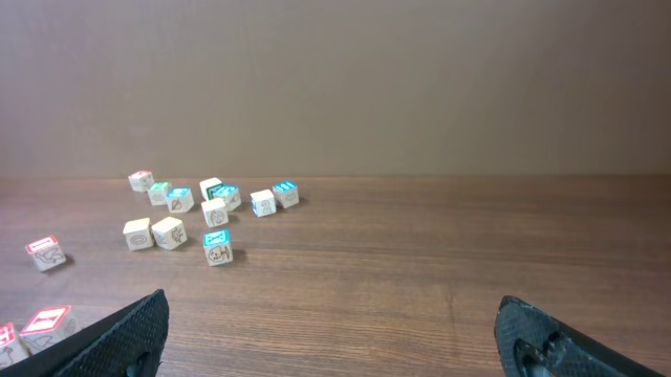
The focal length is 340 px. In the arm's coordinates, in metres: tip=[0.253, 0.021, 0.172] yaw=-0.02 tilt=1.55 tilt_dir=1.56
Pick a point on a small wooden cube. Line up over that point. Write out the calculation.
Small wooden cube: pixel (52, 325)
Where the gripper would land: below the image
Offset right in the image ≈ -0.262 m
Offset up in the image ≈ 0.146 m
Image right, in the arm's axes = (cos(yaw), sin(yaw)) = (cos(-0.02), sin(-0.02)) = (1.000, -0.020)
Image up, in the arm's axes = (-sin(yaw), cos(yaw)) = (0.020, 1.000)
Move = offset right · image right + offset up · image up = -0.262 · (1.000, -0.020) + 0.146 · (0.020, 1.000) = (-0.259, 0.151) m
Target = tip + move = (0.253, 0.021) + (-0.259, 0.151) = (-0.006, 0.172) m
Length of the move = √((-0.259)² + 0.151²) = 0.300 m
Lined up before the move (within 0.02 m)? 0.300 ≥ 0.02, so no
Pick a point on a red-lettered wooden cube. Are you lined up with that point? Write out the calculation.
Red-lettered wooden cube: pixel (17, 352)
Where the gripper would land: below the image
Offset right in the image ≈ -0.288 m
Offset up in the image ≈ 0.130 m
Image right, in the arm's axes = (cos(yaw), sin(yaw)) = (cos(-0.02), sin(-0.02)) = (1.000, -0.020)
Image up, in the arm's axes = (-sin(yaw), cos(yaw)) = (0.020, 1.000)
Move = offset right · image right + offset up · image up = -0.288 · (1.000, -0.020) + 0.130 · (0.020, 1.000) = (-0.285, 0.136) m
Target = tip + move = (0.253, 0.021) + (-0.285, 0.136) = (-0.032, 0.157) m
Length of the move = √((-0.285)² + 0.136²) = 0.316 m
Lined up (within 0.02 m)? 0.316 ≥ 0.02, so no
